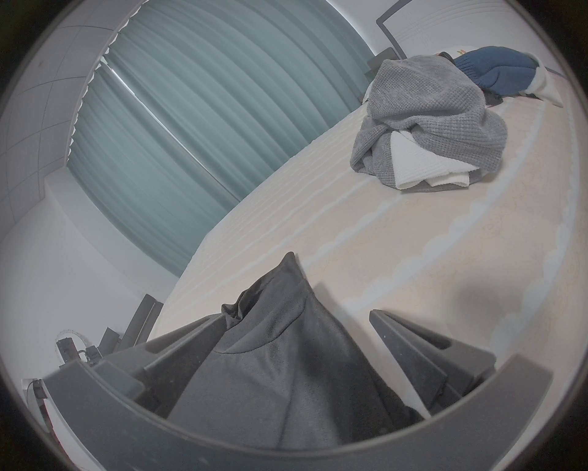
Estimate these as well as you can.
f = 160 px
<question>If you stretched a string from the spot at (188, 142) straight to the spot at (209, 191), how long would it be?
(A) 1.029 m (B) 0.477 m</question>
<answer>(B) 0.477 m</answer>
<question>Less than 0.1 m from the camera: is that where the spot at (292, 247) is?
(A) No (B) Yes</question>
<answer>(A) No</answer>
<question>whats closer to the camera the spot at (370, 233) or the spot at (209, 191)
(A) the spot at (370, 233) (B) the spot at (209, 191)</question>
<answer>(A) the spot at (370, 233)</answer>
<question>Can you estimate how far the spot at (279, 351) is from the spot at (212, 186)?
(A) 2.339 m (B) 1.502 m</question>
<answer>(B) 1.502 m</answer>
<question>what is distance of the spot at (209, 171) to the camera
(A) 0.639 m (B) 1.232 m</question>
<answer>(B) 1.232 m</answer>
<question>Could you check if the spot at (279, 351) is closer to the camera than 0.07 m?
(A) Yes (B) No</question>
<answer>(B) No</answer>
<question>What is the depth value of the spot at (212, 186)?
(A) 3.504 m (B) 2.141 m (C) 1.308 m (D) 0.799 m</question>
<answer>(C) 1.308 m</answer>
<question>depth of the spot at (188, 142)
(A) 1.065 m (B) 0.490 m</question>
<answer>(A) 1.065 m</answer>
